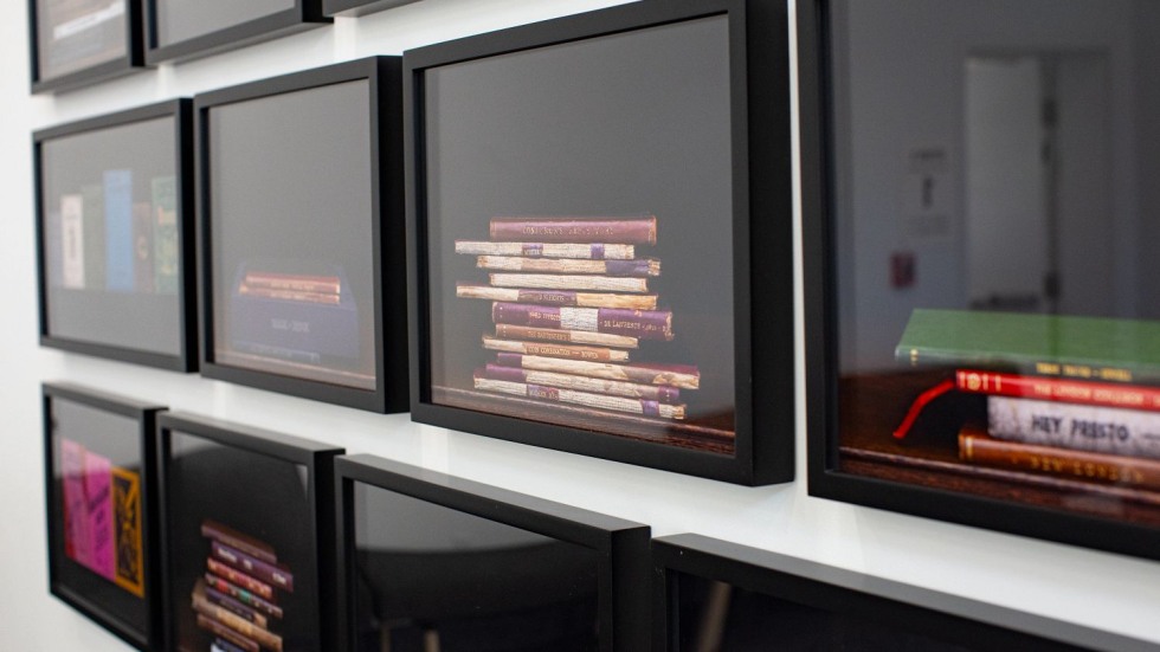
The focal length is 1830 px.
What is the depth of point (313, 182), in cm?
241.4
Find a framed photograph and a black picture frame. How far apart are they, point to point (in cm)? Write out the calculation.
Framed photograph: at (304, 234), depth ≈ 244.1 cm
Black picture frame: at (379, 227), depth ≈ 226.6 cm
Offset in the image plane ≈ 11.8 cm
Depth offset = 244.1 − 226.6 = 17.5 cm
Distance = √(offset in the image plane² + depth offset²) = √(11.8² + 17.5²) = 21.1 cm
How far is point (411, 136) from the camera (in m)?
2.201
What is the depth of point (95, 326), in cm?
302.1
